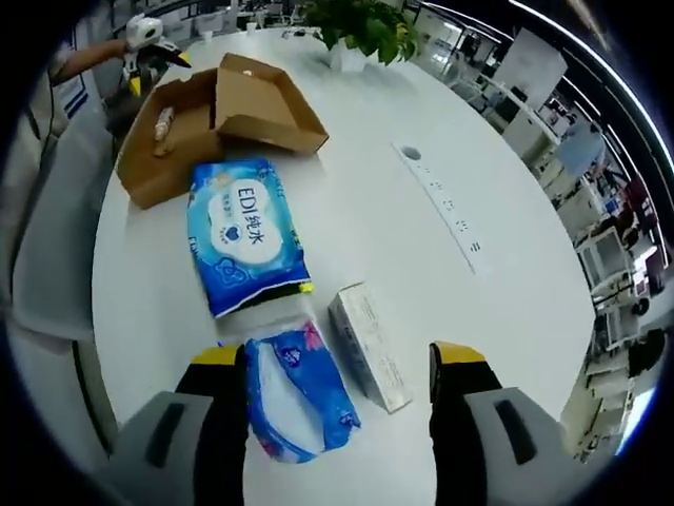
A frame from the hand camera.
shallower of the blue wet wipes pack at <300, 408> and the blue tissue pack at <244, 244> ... the blue wet wipes pack
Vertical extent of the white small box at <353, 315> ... 0.063 meters
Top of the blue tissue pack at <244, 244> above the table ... 0.049 meters
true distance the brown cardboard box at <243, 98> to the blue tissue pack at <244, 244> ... 0.271 meters
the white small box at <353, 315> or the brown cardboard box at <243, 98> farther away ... the brown cardboard box
